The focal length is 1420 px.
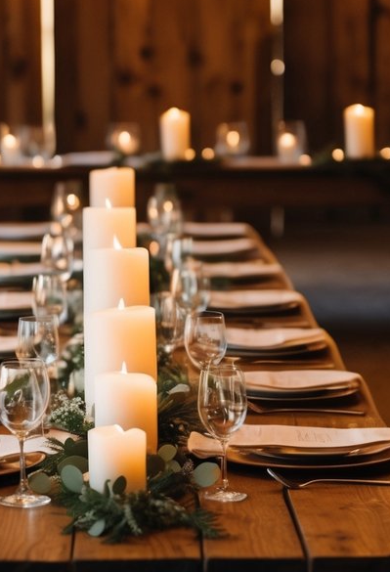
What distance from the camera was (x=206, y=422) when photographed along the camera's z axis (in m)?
1.90

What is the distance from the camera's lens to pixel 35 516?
1.82m

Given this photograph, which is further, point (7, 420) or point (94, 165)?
point (94, 165)

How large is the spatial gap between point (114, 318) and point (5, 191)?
14.2 feet

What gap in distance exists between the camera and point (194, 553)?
5.54 feet

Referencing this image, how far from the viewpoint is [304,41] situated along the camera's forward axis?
381 inches

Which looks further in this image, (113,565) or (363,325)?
(363,325)

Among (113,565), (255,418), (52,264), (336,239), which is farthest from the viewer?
(336,239)

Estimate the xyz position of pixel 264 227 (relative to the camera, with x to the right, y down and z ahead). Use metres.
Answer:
(0.47, -0.40, 9.59)

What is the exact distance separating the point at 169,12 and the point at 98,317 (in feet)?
25.7

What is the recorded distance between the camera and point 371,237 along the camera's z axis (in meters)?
9.69

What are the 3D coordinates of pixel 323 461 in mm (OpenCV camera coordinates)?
(181, 248, 2038)

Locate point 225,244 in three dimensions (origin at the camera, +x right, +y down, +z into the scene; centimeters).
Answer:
(9, -12, 427)

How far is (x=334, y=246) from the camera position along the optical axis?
30.3ft

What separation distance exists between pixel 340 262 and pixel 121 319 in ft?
21.9

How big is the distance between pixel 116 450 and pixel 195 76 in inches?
316

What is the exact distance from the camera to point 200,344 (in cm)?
226

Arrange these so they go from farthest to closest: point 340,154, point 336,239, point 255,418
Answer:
point 336,239 → point 340,154 → point 255,418

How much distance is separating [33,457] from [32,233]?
2603 millimetres

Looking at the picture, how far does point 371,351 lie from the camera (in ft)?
19.8

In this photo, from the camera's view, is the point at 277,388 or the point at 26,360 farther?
the point at 277,388

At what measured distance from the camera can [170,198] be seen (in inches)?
158

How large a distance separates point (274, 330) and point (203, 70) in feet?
22.3
